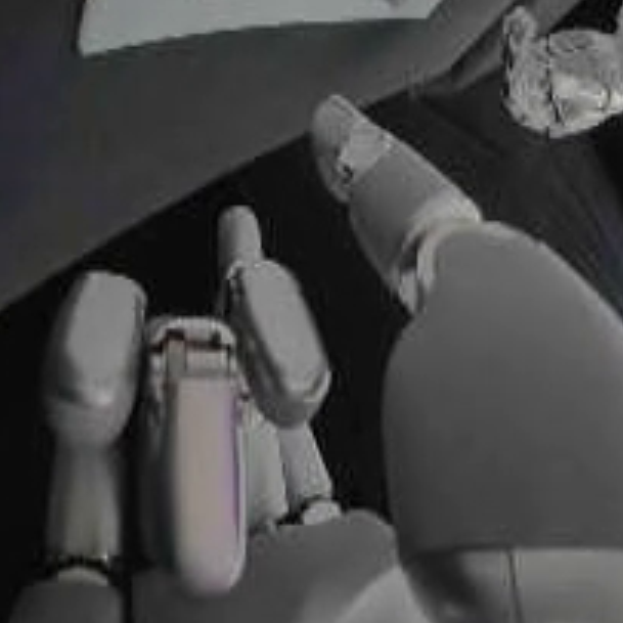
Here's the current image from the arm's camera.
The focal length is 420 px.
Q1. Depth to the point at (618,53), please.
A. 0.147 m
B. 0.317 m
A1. B

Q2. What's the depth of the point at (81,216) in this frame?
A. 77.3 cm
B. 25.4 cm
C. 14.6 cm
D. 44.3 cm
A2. B

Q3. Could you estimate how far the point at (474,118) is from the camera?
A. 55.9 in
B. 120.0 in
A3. A

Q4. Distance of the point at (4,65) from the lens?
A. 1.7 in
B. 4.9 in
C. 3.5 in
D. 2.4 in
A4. B

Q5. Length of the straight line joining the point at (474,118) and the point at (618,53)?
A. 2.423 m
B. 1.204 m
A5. B

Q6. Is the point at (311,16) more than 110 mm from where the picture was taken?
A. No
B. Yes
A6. B

